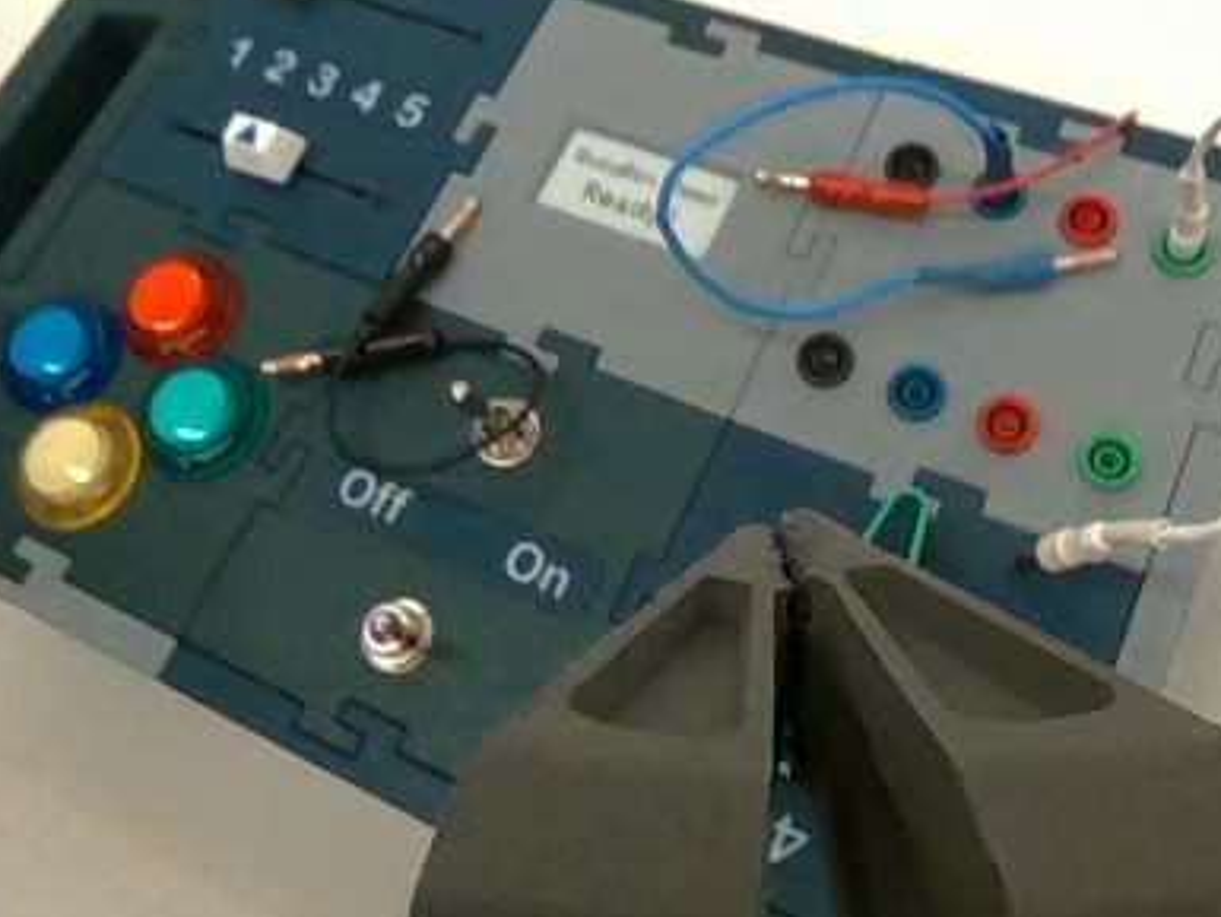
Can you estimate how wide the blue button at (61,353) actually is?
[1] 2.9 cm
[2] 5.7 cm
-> [1] 2.9 cm
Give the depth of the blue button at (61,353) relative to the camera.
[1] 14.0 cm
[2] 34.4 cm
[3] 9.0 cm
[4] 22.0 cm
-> [2] 34.4 cm
